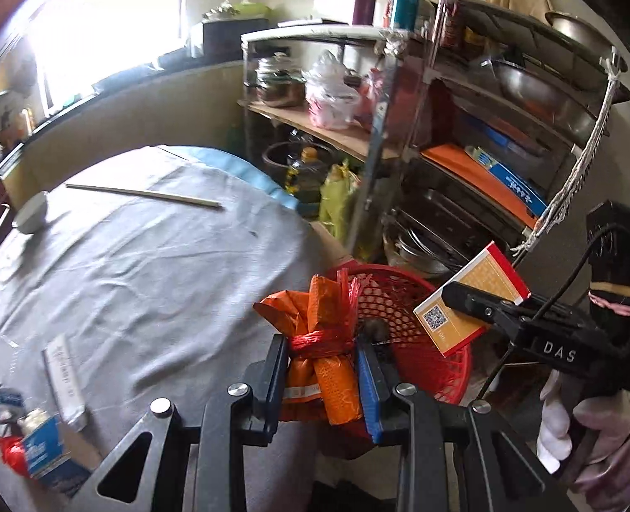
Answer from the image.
> Can you tell how much farther the camera is from the spot at pixel (210, 117) than from the spot at pixel (126, 287) (centimetres)? A rough figure will do. Answer in JSON.
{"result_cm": 103}
> What's the straight distance from the spot at pixel (455, 340) over to the spot at pixel (126, 287) (centimetres)? A rough figure will do. Answer in JSON.
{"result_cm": 34}
> Is the spot at pixel (268, 108) more in the foreground than the spot at pixel (331, 75)? Answer in JSON.
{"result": false}
> What is the true 3D distance from the spot at pixel (331, 75) to the spot at pixel (271, 390) (centimetres)? A rough figure will do. Answer in JSON.
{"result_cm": 71}
> What depth does the camera see the spot at pixel (179, 318) at (centimetres)? A rough figure will do. Answer in JSON.
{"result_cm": 23}
